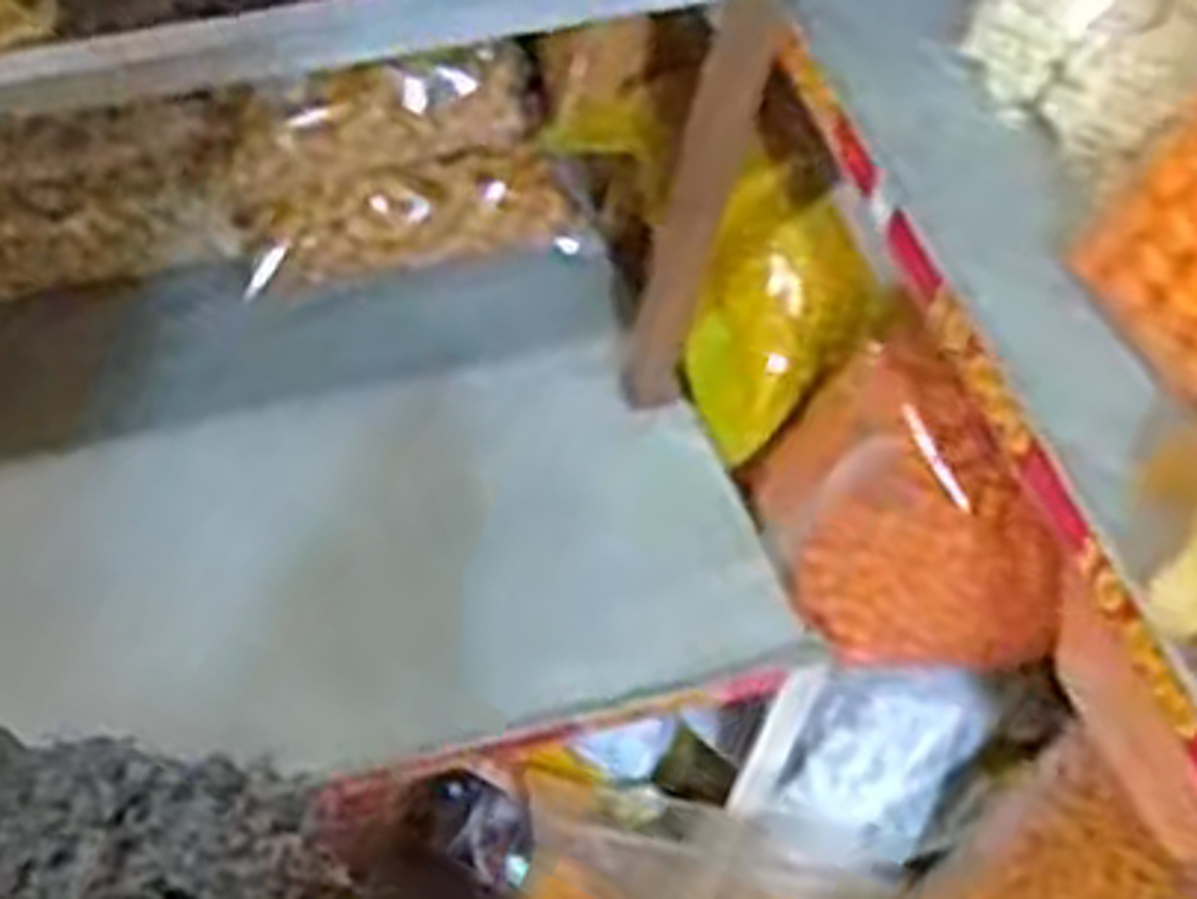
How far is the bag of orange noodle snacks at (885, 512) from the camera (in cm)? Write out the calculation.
Opposite edges: (843, 358), (1034, 662)
True size ≈ 18.9 cm
Apparent size = √((1034 - 843)² + (662 - 358)²) = 359 px
Focal length ≈ 1930 px
Distance from the camera = focal length · true size / apparent size = 1930 · 18.9 / 359 = 101.6 cm
